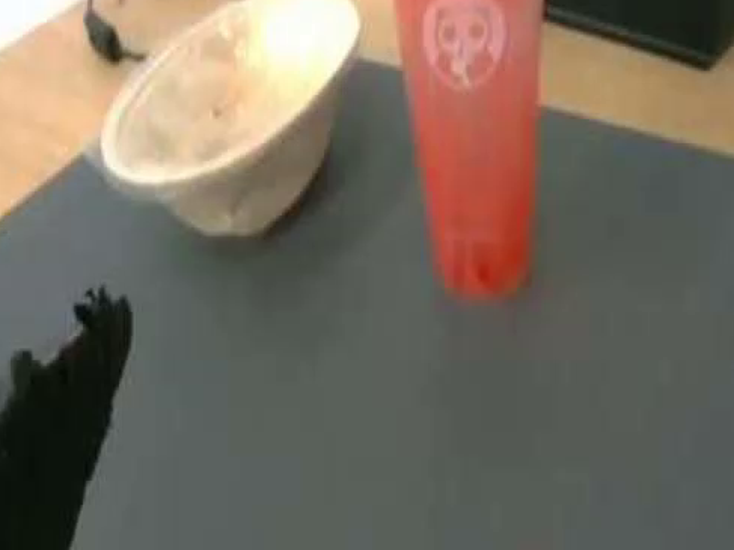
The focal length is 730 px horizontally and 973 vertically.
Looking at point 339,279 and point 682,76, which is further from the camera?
point 682,76

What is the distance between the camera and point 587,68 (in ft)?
1.880

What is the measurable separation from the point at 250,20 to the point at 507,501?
355 millimetres

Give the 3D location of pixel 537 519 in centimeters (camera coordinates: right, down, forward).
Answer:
(7.5, 8.1, 32.0)

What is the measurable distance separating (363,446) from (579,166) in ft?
0.738

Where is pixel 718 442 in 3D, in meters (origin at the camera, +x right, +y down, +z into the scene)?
(0.162, 0.058, 0.333)

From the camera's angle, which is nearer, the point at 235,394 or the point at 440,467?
the point at 440,467

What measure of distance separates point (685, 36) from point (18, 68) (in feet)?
2.016

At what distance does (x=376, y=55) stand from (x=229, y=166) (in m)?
0.261

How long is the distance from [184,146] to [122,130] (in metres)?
0.049

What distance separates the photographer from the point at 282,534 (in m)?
0.334

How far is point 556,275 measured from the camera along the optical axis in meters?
0.422

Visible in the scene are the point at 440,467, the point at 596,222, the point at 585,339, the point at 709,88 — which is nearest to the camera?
the point at 440,467

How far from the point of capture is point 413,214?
1.571 ft

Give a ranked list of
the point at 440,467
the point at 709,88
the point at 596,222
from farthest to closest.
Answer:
the point at 709,88 > the point at 596,222 > the point at 440,467

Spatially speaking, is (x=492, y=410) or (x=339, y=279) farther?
(x=339, y=279)

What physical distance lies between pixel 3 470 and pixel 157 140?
0.428 m

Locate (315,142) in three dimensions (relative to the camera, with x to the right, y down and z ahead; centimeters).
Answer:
(-3.3, -6.3, 47.6)

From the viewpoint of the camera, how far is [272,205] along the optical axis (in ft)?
1.556

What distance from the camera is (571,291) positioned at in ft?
1.346

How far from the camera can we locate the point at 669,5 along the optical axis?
551 millimetres

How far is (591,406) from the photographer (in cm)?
35.6

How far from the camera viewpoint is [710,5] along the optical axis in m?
0.531
